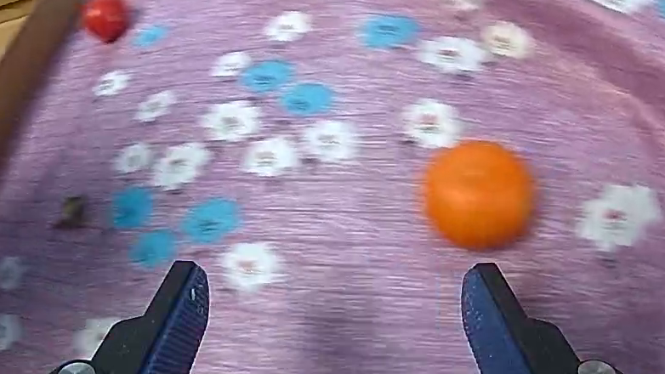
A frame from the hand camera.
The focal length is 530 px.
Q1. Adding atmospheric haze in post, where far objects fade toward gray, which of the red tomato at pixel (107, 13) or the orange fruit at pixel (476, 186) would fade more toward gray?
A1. the red tomato

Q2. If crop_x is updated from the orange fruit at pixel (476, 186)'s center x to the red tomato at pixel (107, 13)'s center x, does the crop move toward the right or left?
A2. left

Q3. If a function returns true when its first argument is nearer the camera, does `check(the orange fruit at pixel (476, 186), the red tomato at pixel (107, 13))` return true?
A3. yes

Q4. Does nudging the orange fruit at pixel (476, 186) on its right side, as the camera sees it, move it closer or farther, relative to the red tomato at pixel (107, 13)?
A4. closer

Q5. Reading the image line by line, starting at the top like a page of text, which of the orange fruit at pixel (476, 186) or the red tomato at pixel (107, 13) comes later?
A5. the orange fruit

